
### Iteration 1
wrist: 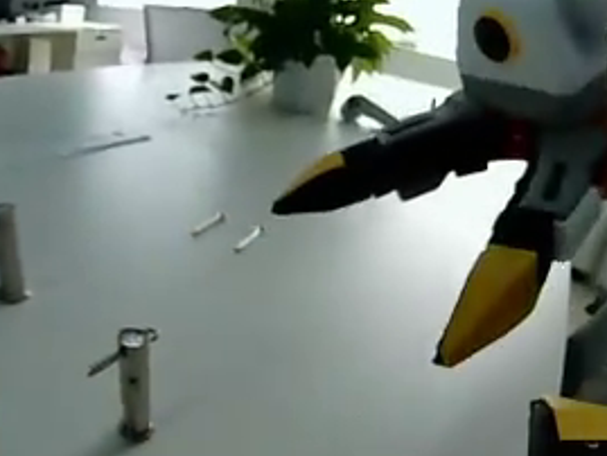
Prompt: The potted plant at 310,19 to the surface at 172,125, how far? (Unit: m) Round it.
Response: 0.37 meters

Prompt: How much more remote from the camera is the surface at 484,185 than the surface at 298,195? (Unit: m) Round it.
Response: 0.46 meters


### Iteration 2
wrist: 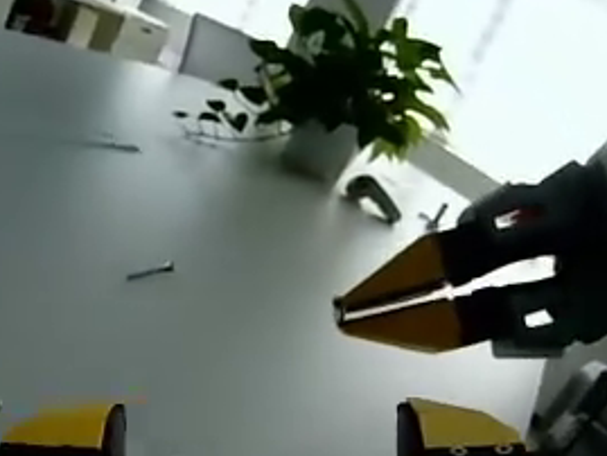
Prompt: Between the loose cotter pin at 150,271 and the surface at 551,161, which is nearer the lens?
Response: the loose cotter pin at 150,271

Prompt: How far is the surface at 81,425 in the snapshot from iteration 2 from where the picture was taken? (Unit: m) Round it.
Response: 0.08 meters

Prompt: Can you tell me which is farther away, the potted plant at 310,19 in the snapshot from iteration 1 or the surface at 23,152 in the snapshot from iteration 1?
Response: the potted plant at 310,19 in the snapshot from iteration 1


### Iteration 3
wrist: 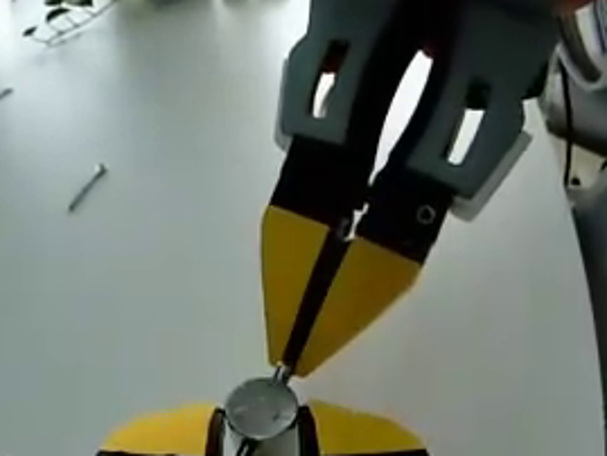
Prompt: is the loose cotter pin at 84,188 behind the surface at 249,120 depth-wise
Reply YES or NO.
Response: NO

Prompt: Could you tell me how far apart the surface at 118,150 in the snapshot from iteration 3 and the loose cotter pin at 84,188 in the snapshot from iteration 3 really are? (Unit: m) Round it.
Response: 0.06 meters

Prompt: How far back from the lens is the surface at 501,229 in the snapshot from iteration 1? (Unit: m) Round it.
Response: 0.17 meters


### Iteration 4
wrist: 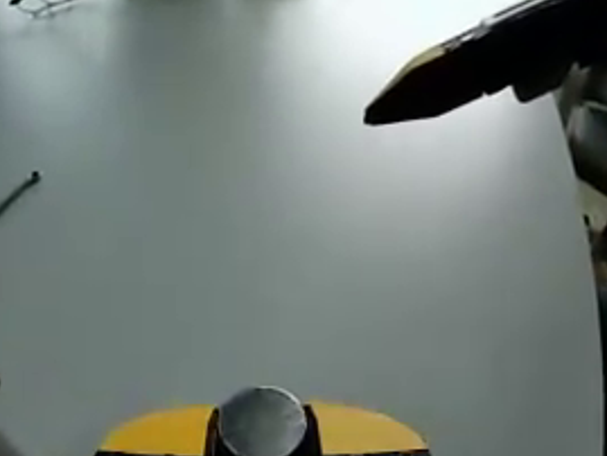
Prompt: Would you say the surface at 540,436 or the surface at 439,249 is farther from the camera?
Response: the surface at 439,249

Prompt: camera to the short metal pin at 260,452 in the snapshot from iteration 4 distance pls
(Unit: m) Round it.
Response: 0.09 meters

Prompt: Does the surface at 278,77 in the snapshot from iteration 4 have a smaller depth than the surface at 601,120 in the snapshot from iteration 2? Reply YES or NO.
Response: YES

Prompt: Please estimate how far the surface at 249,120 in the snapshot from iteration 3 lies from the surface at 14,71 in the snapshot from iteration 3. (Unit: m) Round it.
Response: 0.38 meters

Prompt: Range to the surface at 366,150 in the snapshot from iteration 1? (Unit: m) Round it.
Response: 0.26 meters

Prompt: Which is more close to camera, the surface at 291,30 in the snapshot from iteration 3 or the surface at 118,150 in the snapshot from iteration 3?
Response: the surface at 118,150 in the snapshot from iteration 3

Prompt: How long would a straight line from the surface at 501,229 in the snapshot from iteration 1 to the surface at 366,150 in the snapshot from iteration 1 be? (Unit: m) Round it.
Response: 0.11 meters

